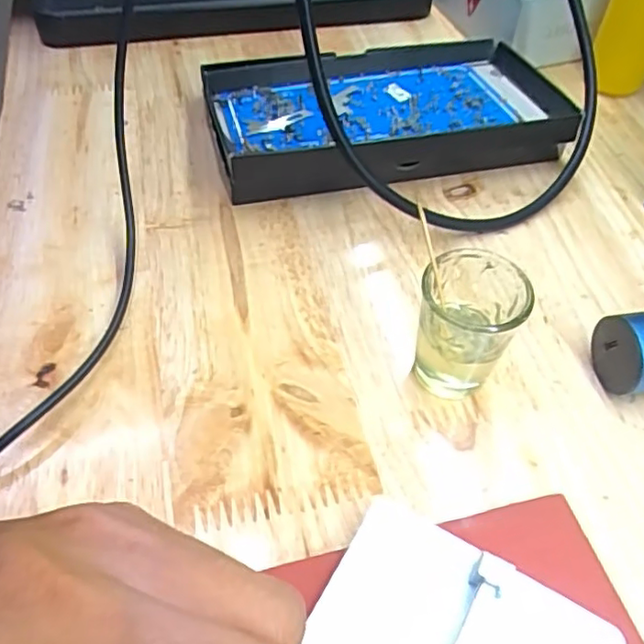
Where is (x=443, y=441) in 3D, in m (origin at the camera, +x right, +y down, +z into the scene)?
(0.044, 0.043, 0.226)

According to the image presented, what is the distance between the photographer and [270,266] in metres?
0.276

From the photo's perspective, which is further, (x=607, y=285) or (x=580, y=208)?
(x=580, y=208)

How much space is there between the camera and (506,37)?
362 mm

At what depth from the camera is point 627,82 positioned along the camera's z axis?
1.185 feet

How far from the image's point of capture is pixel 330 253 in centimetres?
28.1

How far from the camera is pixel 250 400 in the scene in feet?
0.765

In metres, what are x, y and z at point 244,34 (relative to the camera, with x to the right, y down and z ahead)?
(-0.049, -0.181, 0.393)

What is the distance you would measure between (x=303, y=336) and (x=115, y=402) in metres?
0.076

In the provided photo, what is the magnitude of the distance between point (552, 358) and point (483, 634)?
0.381 feet

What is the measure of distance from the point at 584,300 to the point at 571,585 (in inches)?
5.03

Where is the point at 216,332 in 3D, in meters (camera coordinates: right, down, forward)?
(-0.043, 0.004, 0.253)

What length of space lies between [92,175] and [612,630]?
284 mm

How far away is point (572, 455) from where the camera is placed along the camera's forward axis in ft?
0.731

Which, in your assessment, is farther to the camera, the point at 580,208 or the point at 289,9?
the point at 289,9

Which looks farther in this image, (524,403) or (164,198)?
(164,198)

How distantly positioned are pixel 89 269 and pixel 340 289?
11.0 cm

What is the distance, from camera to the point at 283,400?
0.768ft

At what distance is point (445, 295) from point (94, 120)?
0.218 metres

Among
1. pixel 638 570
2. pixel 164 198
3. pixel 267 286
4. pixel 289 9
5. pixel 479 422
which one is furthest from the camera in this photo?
pixel 289 9

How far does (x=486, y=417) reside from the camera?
232 mm

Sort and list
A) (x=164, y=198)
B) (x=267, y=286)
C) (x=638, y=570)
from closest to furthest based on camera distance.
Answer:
(x=638, y=570) < (x=267, y=286) < (x=164, y=198)

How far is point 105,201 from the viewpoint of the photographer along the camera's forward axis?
296 mm
